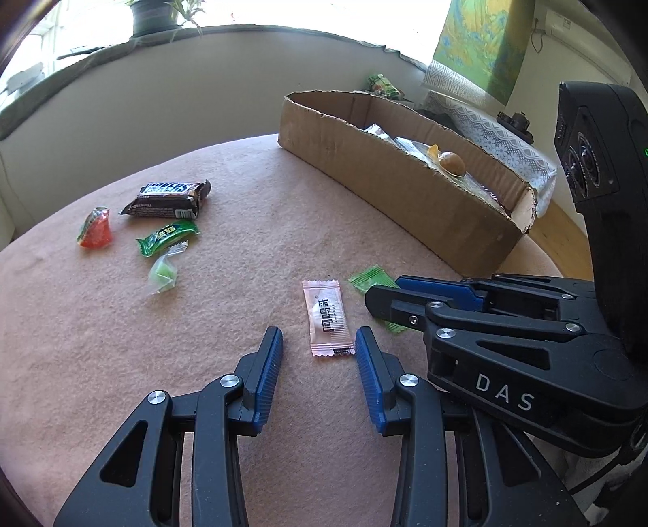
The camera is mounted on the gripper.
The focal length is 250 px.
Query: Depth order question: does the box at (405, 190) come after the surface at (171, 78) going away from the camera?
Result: no
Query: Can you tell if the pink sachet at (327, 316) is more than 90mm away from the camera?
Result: yes
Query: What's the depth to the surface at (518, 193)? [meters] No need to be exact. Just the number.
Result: 0.21
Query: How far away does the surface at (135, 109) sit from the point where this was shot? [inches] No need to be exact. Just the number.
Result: 14
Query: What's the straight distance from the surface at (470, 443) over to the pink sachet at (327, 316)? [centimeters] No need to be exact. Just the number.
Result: 10
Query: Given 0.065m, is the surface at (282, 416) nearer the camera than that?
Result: no
